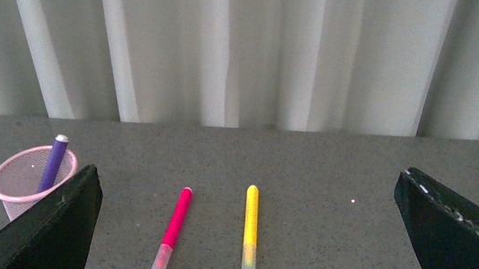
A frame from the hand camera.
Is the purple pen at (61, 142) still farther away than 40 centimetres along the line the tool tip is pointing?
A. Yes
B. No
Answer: B
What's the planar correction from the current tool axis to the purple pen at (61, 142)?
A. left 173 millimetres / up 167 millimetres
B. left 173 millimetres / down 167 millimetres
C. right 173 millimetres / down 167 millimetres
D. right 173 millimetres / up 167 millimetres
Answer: B
